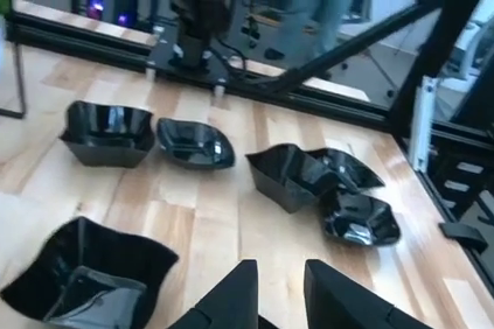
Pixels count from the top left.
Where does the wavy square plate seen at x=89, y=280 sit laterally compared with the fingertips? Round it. left 13 cm
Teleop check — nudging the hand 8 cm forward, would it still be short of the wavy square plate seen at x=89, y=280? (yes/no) yes
